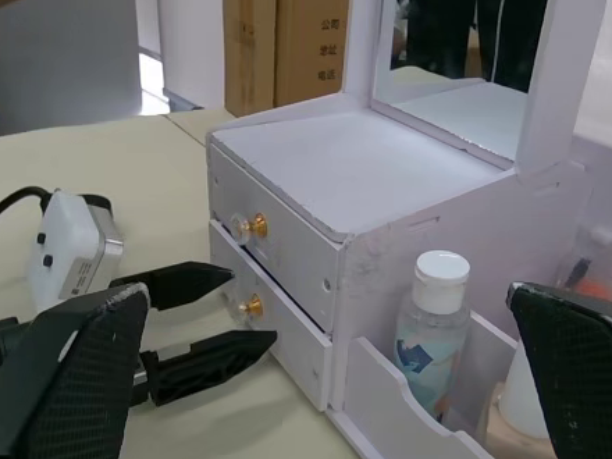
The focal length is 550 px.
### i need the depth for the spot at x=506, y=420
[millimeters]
210 millimeters

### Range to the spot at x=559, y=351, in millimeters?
88 millimeters

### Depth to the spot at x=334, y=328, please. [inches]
10.4 inches

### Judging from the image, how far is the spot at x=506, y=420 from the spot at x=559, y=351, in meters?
0.139 meters

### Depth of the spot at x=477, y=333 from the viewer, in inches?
9.9 inches

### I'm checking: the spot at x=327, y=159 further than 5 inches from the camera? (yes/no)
yes

